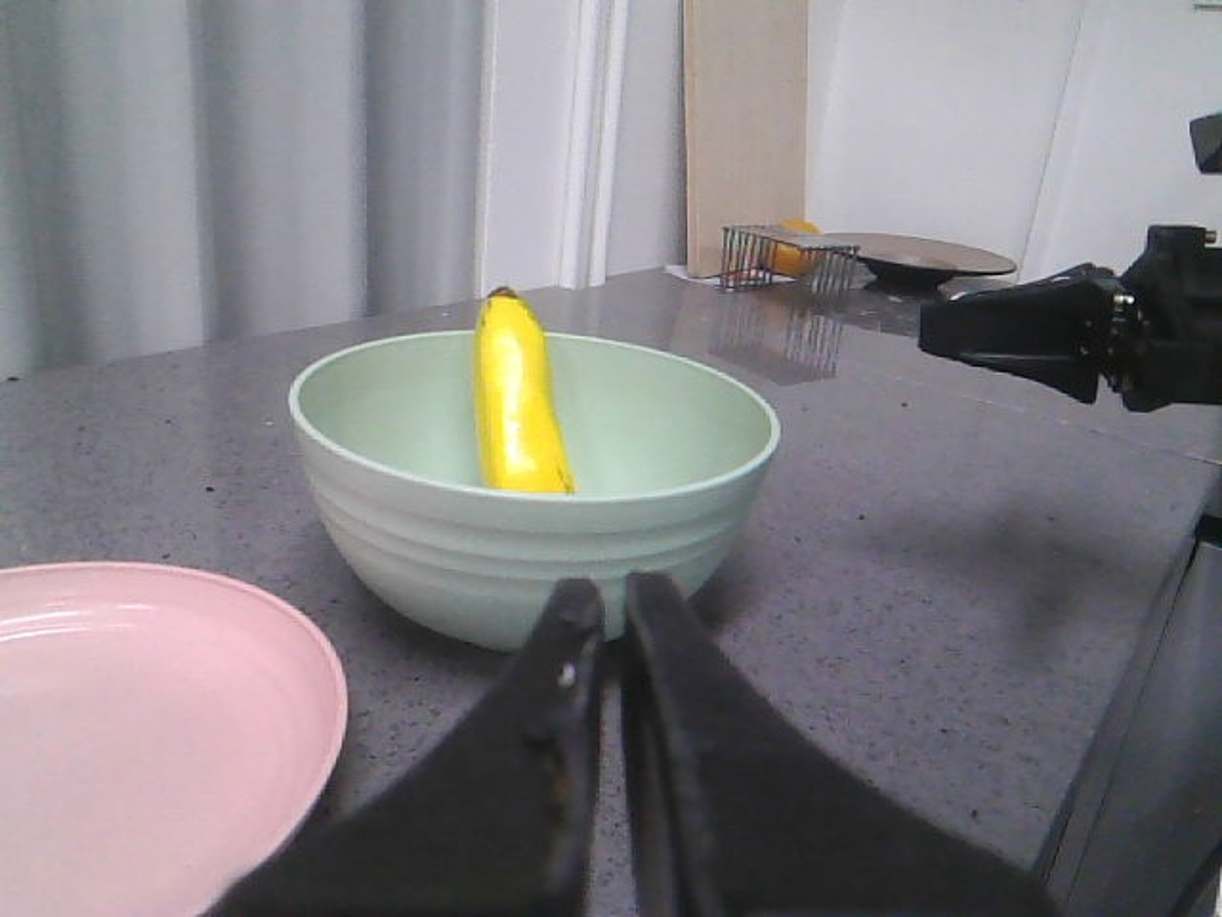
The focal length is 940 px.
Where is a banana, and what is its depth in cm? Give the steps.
Position in the image: (514, 394)
Opposite edges: (475, 403), (550, 387)
Apparent span = √((550 - 475)² + (403 - 387)²) = 77 px
Real span ≈ 3.6 cm
Distance = focal length × real span / apparent span = 940 × 3.6 / 77 = 43.9 cm
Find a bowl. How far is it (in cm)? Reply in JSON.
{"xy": [535, 533], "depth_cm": 29.8}
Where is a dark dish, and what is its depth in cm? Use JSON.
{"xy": [915, 255], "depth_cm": 121.0}
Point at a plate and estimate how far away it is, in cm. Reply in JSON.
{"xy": [134, 726], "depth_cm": 30.8}
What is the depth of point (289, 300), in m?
0.781
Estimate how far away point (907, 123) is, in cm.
123.7
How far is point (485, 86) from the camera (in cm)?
86.0
